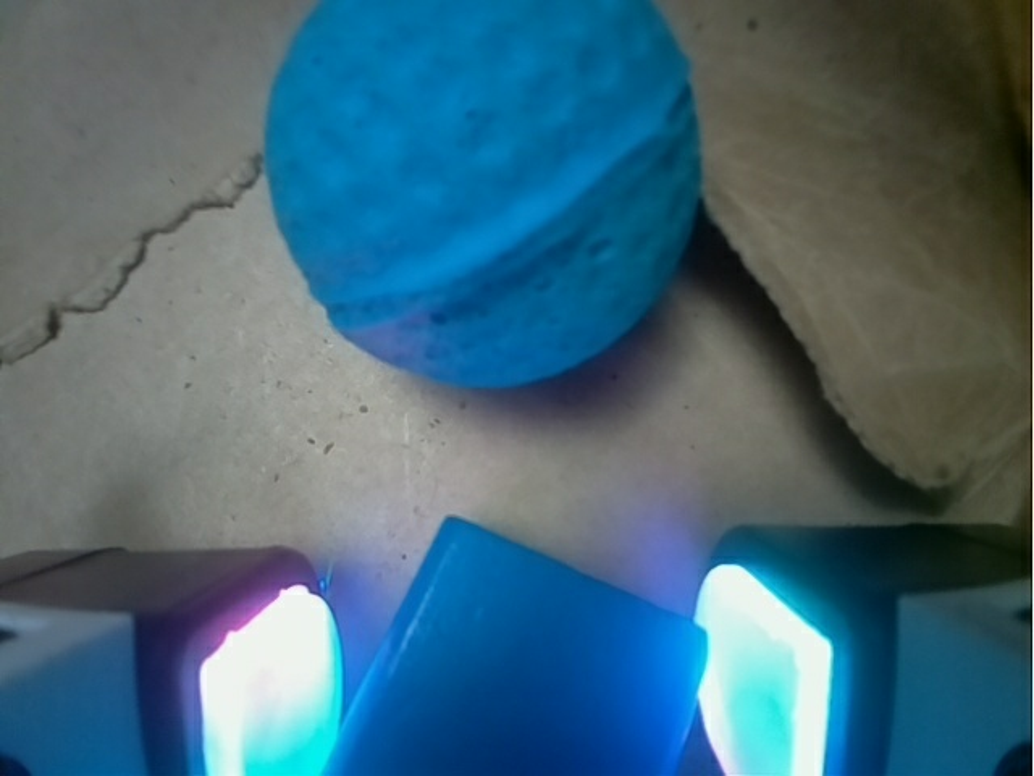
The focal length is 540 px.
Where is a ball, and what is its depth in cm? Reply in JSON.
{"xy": [482, 165], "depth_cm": 3.7}
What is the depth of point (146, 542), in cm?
6.4
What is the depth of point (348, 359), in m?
0.068
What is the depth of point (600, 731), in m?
0.052
